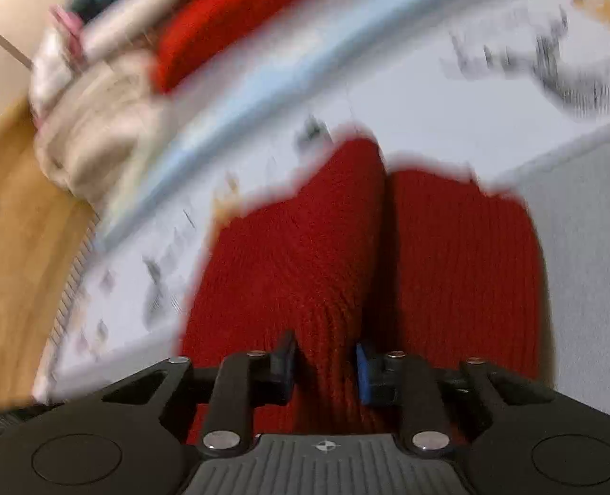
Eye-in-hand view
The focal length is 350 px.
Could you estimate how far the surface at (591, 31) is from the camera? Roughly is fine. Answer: 26 cm.
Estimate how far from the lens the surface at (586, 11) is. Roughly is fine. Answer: 27 cm.
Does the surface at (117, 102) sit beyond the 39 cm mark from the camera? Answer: Yes.
